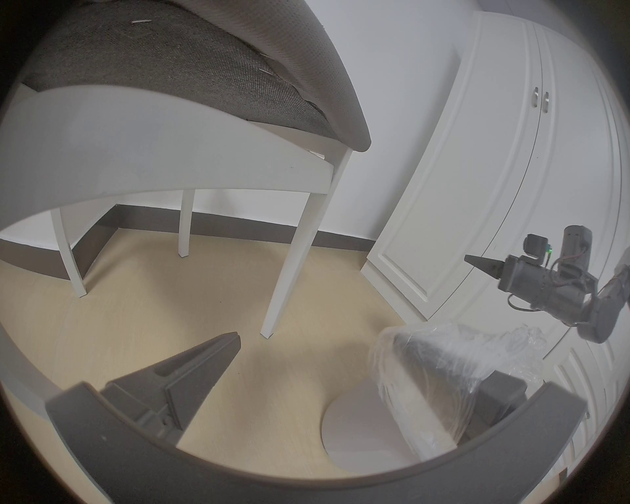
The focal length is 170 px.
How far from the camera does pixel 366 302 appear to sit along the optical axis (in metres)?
0.662

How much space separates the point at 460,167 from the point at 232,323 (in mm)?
875

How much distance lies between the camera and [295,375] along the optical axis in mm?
324

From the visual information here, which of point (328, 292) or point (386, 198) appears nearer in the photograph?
point (328, 292)

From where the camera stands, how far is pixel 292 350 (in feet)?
1.229

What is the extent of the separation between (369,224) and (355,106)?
0.981m

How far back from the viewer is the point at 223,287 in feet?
1.455

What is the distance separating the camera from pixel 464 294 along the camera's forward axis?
1.469ft

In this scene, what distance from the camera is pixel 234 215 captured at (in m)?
0.624

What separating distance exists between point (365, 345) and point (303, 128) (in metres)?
0.553

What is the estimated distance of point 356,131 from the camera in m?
0.135

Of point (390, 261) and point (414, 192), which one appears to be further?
point (390, 261)

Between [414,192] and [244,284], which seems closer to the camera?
[244,284]

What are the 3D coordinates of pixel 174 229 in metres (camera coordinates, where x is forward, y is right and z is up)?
(0.520, -0.524, 0.086)

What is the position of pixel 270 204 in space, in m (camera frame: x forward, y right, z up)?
(0.673, -0.180, 0.197)

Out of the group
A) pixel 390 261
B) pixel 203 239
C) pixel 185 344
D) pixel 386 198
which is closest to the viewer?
pixel 185 344

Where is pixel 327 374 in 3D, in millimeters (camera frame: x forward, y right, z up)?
(352, 32, -292)

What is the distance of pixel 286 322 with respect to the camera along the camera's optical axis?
0.438m

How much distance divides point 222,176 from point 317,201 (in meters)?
0.169

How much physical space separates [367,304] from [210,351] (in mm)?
656

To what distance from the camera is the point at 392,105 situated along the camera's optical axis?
590 millimetres

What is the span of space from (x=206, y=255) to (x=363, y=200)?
0.787 m

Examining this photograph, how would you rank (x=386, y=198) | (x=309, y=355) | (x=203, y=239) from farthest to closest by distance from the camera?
(x=386, y=198) > (x=203, y=239) > (x=309, y=355)
